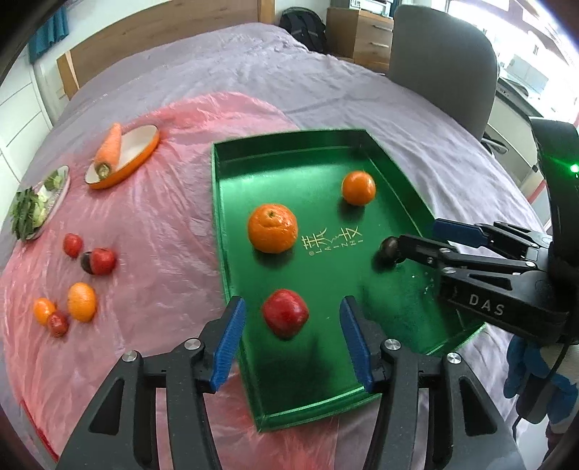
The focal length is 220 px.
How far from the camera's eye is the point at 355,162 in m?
0.286

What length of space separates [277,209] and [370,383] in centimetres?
15.4

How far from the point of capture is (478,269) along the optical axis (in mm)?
95

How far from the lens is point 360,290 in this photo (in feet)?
0.637

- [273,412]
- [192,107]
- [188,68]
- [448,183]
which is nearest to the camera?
[273,412]

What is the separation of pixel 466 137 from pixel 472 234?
423 millimetres

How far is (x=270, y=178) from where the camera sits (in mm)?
260

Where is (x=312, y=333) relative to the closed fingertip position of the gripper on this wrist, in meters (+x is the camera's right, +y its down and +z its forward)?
(0.019, 0.039, 0.042)

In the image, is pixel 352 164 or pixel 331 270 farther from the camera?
pixel 352 164

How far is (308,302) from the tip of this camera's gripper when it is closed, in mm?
61

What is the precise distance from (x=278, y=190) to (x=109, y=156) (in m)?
0.305

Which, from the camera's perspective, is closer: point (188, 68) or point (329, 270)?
point (329, 270)

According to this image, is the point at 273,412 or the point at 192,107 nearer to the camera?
the point at 273,412

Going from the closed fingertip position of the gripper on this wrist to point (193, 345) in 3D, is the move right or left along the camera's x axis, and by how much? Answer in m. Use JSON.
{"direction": "left", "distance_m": 0.037}

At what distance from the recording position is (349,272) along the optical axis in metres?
0.203

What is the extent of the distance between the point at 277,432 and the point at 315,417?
42mm

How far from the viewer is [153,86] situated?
51.1cm

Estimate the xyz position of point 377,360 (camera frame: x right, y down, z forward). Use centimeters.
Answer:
(3.3, 4.4, 7.0)

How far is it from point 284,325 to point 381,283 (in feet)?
0.338

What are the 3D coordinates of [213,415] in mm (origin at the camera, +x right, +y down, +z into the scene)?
(-61, 137, 130)

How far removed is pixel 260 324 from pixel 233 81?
60.6 centimetres

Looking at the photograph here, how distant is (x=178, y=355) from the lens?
0.067 m

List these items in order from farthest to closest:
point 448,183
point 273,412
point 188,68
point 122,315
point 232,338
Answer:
point 188,68 > point 448,183 > point 122,315 > point 273,412 > point 232,338

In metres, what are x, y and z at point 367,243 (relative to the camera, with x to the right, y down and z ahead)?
(0.080, -0.001, 0.220)

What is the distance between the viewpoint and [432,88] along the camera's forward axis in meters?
0.431

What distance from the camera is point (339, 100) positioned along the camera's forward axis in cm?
39.9

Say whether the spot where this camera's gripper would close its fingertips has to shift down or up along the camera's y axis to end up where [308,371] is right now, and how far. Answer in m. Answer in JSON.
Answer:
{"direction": "down", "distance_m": 0.067}
